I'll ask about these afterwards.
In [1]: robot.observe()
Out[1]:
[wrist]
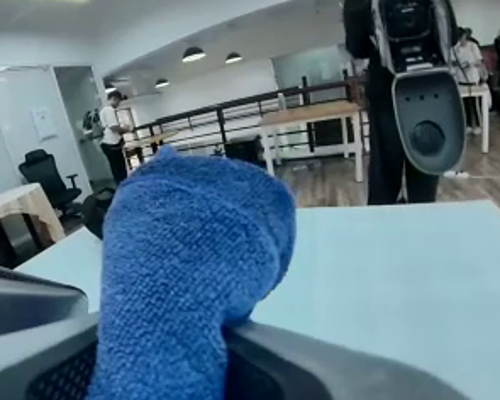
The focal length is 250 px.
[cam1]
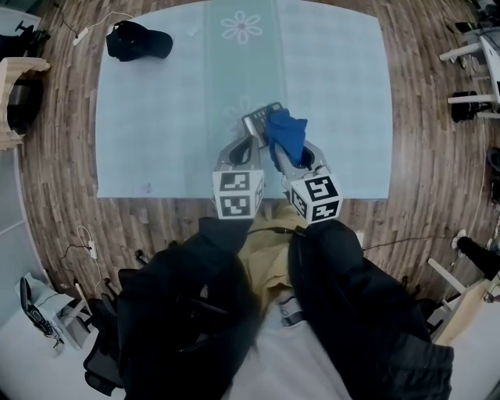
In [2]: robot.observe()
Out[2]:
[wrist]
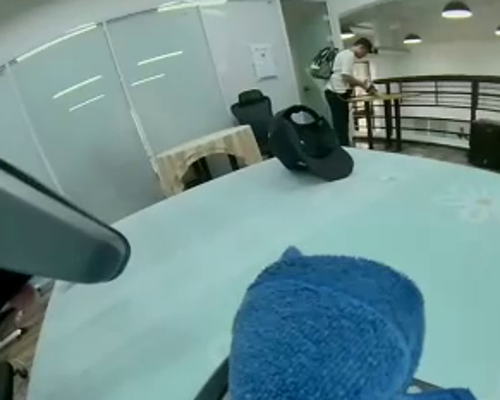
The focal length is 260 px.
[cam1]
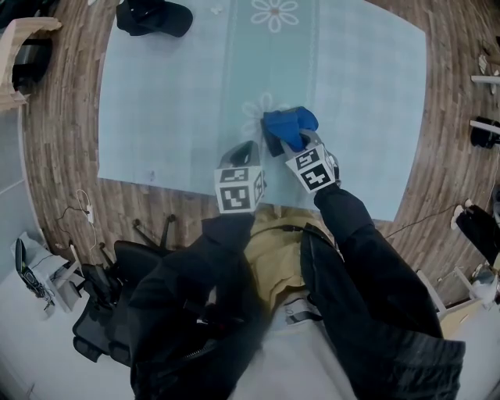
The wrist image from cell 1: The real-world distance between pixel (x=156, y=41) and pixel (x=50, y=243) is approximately 3.26 meters.
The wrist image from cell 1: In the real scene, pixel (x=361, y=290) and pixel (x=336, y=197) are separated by 2.03 meters, point to point.
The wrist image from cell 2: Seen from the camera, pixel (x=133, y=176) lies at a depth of 2.99 meters.
